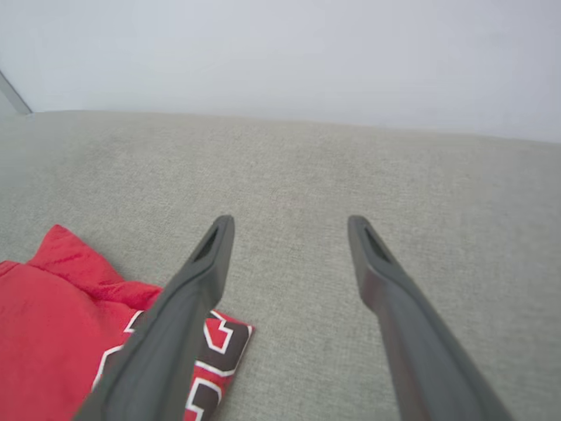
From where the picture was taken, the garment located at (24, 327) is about 0.192 m away.
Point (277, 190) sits 0.301 m from the camera.
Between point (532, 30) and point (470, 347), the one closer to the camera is point (470, 347).
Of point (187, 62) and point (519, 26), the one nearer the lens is point (519, 26).
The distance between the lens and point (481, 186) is 0.277 m.
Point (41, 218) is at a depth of 0.313 m.
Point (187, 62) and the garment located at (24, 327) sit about 0.559 m from each other.
